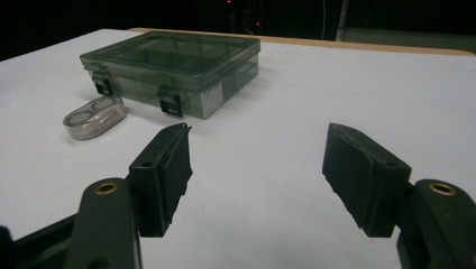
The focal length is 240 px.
[request] Is the pixel column number of the case located at 95,116 lower than that of the image's centre column?
(A) yes (B) no
[reply] (A) yes
[request] Which vertical edge of the picture, right or left, is nearest to the case located at 95,116?
(A) left (B) right
[reply] (A) left
